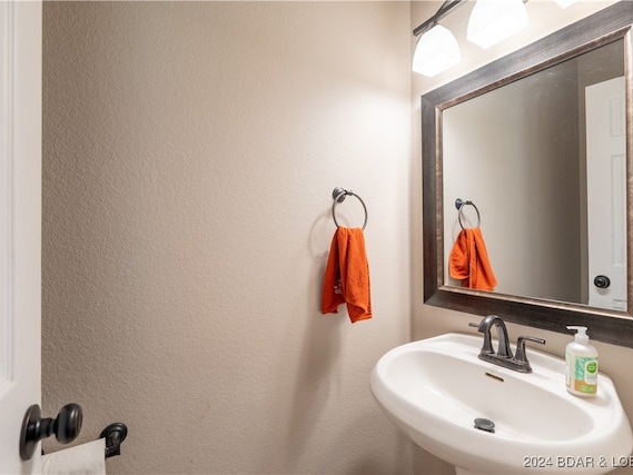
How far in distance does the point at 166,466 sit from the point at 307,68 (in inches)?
54.7

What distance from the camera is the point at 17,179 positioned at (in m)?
0.43

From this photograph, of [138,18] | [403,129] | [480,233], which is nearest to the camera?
[138,18]

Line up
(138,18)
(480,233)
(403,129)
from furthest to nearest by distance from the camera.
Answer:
(403,129), (480,233), (138,18)

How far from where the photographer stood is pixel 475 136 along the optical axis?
1.14m

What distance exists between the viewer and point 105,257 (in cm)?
86

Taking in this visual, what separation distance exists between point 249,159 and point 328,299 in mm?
562

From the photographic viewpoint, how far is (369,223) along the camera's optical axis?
1.27m

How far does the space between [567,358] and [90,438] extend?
1.28 meters

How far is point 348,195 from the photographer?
3.97 ft

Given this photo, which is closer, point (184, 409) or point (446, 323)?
point (184, 409)

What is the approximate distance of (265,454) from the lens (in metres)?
1.06

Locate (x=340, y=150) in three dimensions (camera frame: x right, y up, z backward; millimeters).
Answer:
(98, 340, -1201)

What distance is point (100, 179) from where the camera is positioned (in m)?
0.86

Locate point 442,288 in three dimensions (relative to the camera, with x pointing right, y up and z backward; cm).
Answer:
(51, -21, -122)

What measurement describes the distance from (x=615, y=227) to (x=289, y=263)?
0.95 meters

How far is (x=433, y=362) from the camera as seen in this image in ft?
3.44

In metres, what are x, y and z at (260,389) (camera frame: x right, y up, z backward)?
(-0.19, -0.52, -1.06)

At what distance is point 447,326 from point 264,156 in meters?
0.96

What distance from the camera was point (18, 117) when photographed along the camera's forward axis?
17.2 inches

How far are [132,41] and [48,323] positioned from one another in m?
0.80

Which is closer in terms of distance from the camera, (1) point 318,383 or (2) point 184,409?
(2) point 184,409
